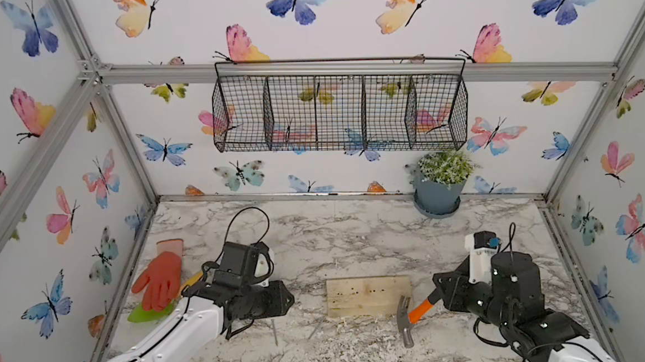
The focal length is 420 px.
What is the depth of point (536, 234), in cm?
114.8
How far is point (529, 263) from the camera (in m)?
0.617
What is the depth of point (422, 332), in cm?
96.4
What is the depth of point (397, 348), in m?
0.938
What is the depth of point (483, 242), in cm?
72.1
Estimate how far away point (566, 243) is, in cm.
118.6
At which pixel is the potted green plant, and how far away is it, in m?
(443, 175), 1.091 m
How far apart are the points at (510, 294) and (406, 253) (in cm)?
49.0
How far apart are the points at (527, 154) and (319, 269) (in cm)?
66.6
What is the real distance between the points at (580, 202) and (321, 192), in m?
0.721
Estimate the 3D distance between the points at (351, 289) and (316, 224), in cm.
25.8
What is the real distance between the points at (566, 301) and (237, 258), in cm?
80.2
